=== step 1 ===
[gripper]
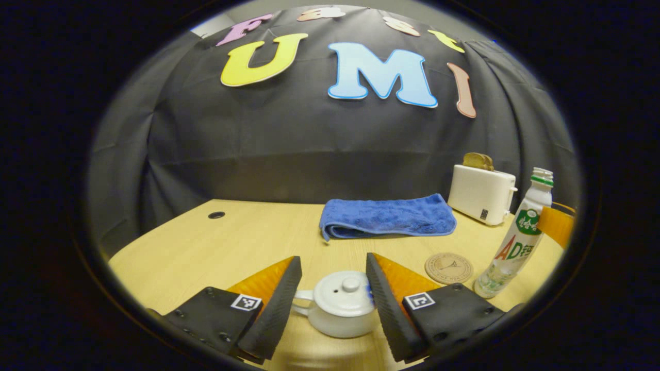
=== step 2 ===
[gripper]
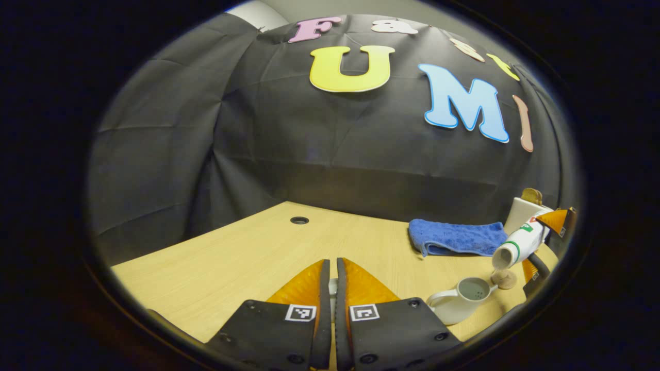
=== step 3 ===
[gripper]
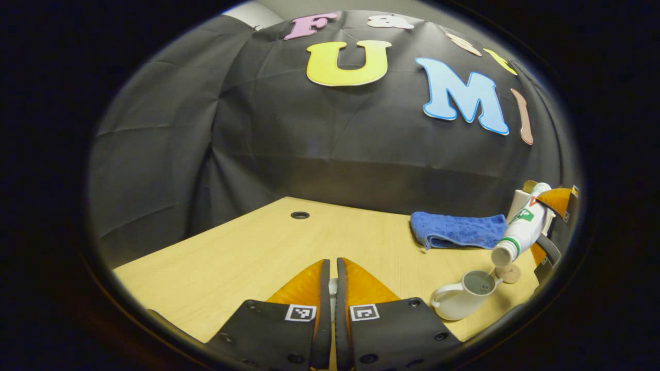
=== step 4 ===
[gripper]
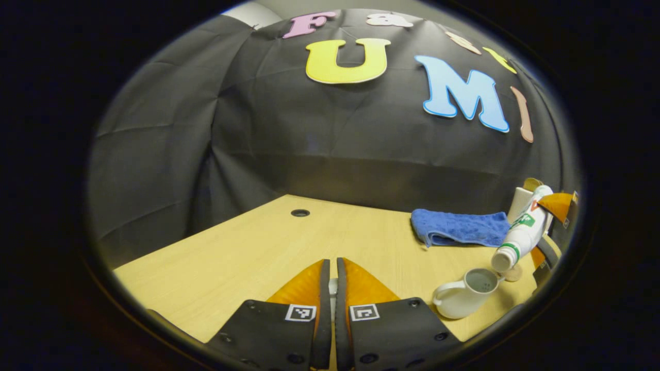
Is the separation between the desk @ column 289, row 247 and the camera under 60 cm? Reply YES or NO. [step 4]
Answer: YES
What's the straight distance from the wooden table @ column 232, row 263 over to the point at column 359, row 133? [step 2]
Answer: Estimated: 57.7 cm.
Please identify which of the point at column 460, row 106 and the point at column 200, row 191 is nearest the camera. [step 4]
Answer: It looks like the point at column 460, row 106 is nearer.
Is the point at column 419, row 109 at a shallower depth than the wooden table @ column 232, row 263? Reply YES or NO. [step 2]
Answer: NO
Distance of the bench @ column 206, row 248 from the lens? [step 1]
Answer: Depth: 27.1 cm.
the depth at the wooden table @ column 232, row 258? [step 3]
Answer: About 25.4 cm.
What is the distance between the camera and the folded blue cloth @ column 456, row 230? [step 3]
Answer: I'd estimate 35.2 cm.
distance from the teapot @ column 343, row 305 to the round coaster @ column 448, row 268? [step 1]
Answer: About 21.8 cm, straight-line.
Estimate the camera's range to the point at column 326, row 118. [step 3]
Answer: I'd say 56.7 cm.
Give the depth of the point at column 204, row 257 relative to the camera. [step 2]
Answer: The depth is 23.5 cm.
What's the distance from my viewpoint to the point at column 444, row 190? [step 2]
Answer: The depth is 51.5 cm.
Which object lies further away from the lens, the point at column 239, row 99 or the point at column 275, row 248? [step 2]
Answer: I'd go with the point at column 239, row 99.
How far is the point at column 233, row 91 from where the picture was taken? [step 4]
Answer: Its depth is about 59.7 cm.
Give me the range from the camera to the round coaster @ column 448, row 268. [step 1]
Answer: Roughly 19.9 cm.
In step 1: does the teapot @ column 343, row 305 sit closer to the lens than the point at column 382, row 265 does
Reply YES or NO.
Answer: YES
